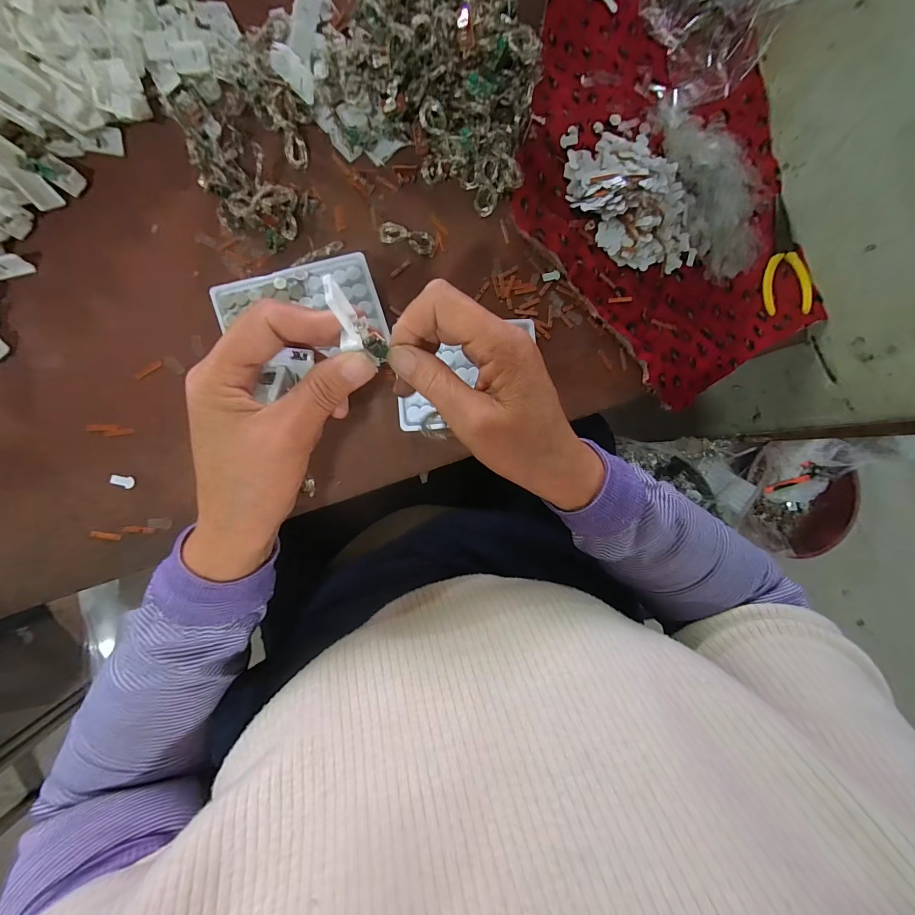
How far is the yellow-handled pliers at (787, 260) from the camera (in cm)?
39.1
